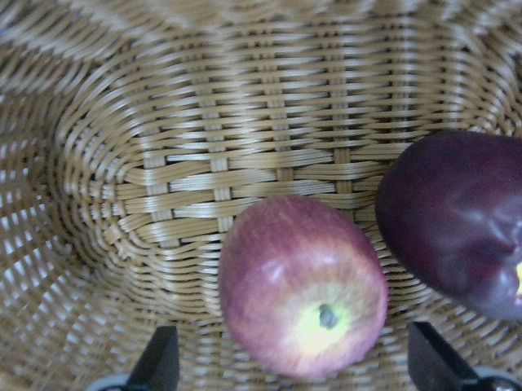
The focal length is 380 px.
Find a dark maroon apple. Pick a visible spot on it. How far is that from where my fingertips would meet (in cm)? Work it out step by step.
Where the fingertips would meet: at (290, 331), depth: about 16.0 cm
Dark maroon apple: at (303, 287), depth: about 14.9 cm
Forward = object depth - fingertip depth = 14.9 - 16.0 = -1.1 cm
Right of the fingertips: about 0.4 cm
Down from the fingertips: about -2.2 cm
Total distance = sqrt(forward^2 + right^2 + down^2) = sqrt((-1.1)^2 + 0.4^2 + (-2.2)^2) = 2.5 cm
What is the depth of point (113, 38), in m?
0.170
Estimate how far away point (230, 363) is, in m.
0.217
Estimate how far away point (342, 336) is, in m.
0.156
